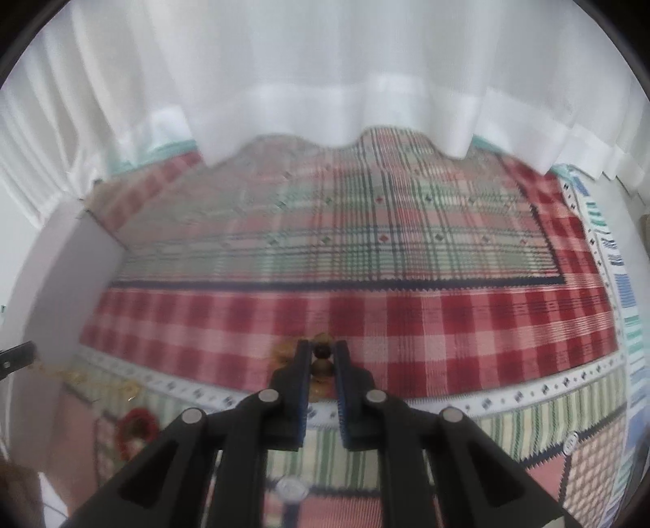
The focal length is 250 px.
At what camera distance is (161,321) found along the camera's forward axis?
0.701 feet

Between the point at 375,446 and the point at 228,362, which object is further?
the point at 228,362

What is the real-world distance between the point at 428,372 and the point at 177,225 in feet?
1.039

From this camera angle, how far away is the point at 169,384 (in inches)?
7.15

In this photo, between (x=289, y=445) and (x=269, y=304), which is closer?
(x=289, y=445)

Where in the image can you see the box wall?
[61,276]

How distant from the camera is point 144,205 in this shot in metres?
0.323

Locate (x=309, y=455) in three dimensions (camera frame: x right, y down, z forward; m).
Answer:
(-0.008, 0.122, 0.143)

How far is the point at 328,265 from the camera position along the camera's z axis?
0.215 m

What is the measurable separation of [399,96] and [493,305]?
0.945ft

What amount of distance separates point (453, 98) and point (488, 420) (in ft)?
1.068

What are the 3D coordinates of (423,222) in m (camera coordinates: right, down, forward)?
(0.098, -0.055, 0.221)

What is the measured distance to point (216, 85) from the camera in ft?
0.766

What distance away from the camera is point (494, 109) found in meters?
0.219

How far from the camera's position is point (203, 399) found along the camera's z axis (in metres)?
0.172

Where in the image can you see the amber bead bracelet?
(321, 366)

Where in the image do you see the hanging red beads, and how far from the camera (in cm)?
(136,431), 15.3 cm

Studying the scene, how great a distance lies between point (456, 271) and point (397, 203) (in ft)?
0.300

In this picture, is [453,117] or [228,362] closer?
[228,362]

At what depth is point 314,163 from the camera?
0.938 ft
